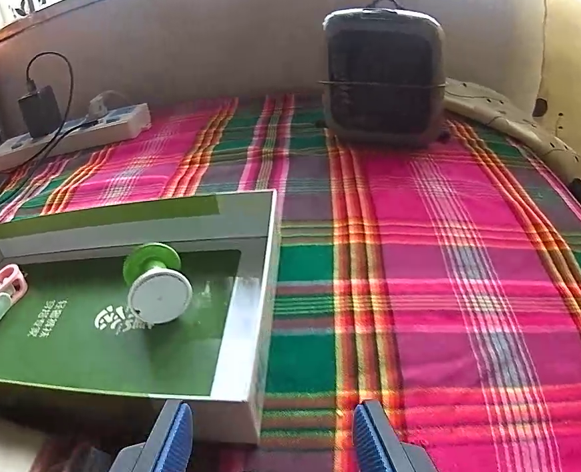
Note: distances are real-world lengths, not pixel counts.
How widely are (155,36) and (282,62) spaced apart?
196 mm

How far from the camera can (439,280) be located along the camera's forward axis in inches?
9.12

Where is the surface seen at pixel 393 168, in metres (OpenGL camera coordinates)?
(0.090, 0.061, -0.353)

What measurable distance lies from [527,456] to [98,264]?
11.10 inches

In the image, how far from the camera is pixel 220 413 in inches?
5.52

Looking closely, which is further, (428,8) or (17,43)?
(17,43)

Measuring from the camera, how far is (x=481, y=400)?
16.2 centimetres

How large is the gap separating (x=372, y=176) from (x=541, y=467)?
25.8 cm

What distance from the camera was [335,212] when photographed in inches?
11.68

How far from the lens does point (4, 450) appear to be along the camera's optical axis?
0.427ft

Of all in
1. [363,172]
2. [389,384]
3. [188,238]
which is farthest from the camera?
[363,172]

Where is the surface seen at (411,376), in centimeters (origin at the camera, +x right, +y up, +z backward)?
(5.7, -6.4, -17.8)

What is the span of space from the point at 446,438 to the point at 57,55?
740 millimetres

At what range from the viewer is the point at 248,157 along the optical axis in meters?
0.389

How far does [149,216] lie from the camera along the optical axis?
0.264 metres

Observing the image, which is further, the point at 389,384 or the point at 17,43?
the point at 17,43

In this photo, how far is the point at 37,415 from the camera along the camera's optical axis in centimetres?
15.7

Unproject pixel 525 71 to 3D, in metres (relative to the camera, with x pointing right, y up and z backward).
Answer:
(0.325, 0.244, -0.475)

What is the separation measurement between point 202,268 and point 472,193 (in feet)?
0.724

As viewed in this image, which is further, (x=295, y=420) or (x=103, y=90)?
(x=103, y=90)

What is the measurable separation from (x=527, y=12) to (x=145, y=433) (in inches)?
25.31

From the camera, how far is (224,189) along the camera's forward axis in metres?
0.340

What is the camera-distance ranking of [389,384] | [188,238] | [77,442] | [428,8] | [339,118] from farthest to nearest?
[428,8] → [339,118] → [188,238] → [389,384] → [77,442]
